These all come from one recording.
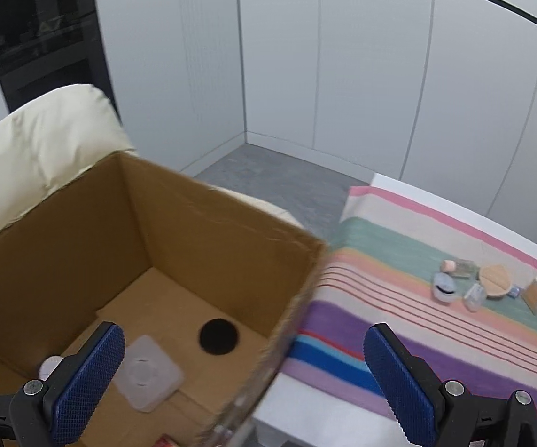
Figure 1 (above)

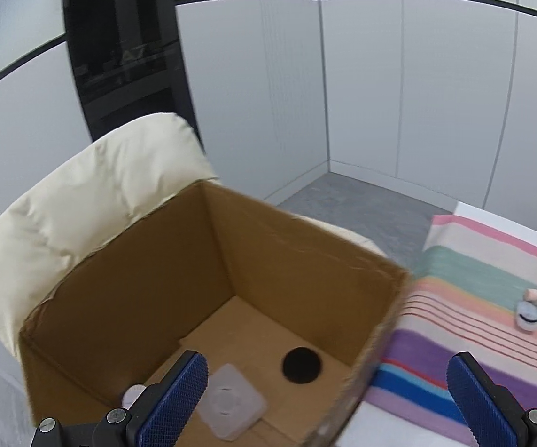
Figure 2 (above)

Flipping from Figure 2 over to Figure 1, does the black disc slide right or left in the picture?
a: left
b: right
a
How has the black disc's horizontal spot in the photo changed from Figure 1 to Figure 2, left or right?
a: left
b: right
b
